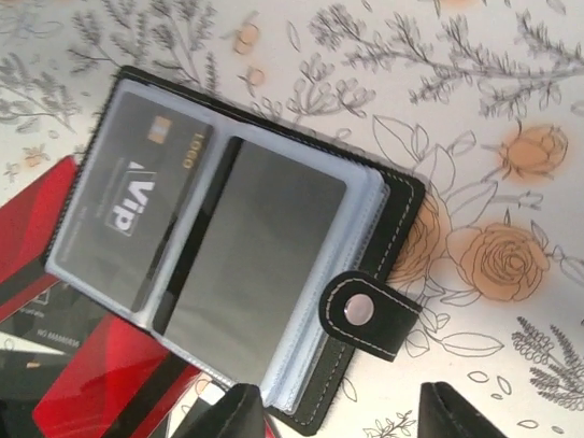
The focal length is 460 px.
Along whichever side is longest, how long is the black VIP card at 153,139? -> about 8.7 centimetres
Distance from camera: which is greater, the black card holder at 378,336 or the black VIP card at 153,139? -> the black VIP card
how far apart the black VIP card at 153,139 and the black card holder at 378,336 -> about 13.0 centimetres
